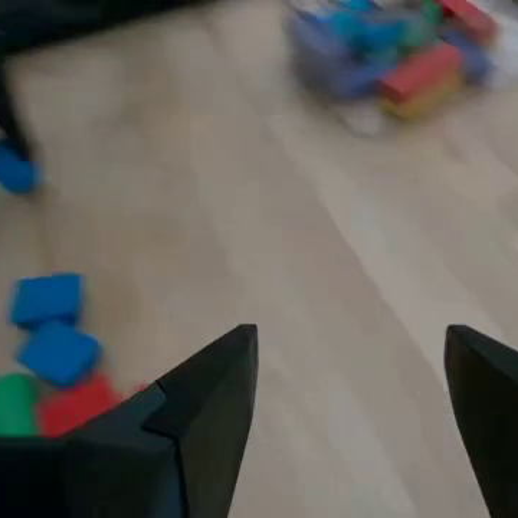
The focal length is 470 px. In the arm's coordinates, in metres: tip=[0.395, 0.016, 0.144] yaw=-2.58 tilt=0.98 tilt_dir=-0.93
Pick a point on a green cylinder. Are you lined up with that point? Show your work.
Green cylinder: pixel (6, 394)
Where the gripper would land if lowered vertically: (365, 474)
Gap right in the image ≈ -0.181 m
Gap up in the image ≈ 0.032 m
Image right, in the arm's axes = (cos(yaw), sin(yaw)) = (cos(-2.58), sin(-2.58)) = (-0.846, -0.533)
Image up, in the arm's axes = (-sin(yaw), cos(yaw)) = (0.533, -0.846)
Move = gap right × image right + gap up × image up = -0.181 × (-0.846, -0.533) + 0.032 × (0.533, -0.846) = (0.170, 0.069) m
Target = tip + move = (0.395, 0.016) + (0.170, 0.069) = (0.565, 0.085) m
Length of the move = √(0.170² + 0.069²) = 0.183 m
Lined up (within 0.02 m)? 0.183 ≥ 0.02, so no
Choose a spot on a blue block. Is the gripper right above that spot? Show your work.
Blue block: pixel (61, 353)
Where the gripper would land if lowered vertically: (365, 474)
Gap right in the image ≈ -0.163 m
Gap up in the image ≈ 0.058 m
Image right, in the arm's axes = (cos(yaw), sin(yaw)) = (cos(-2.58), sin(-2.58)) = (-0.846, -0.533)
Image up, in the arm's axes = (-sin(yaw), cos(yaw)) = (0.533, -0.846)
Move = gap right × image right + gap up × image up = -0.163 × (-0.846, -0.533) + 0.058 × (0.533, -0.846) = (0.169, 0.038) m
Target = tip + move = (0.395, 0.016) + (0.169, 0.038) = (0.564, 0.054) m
Length of the move = √(0.169² + 0.038²) = 0.173 m
Lined up (within 0.02 m)? 0.173 ≥ 0.02, so no
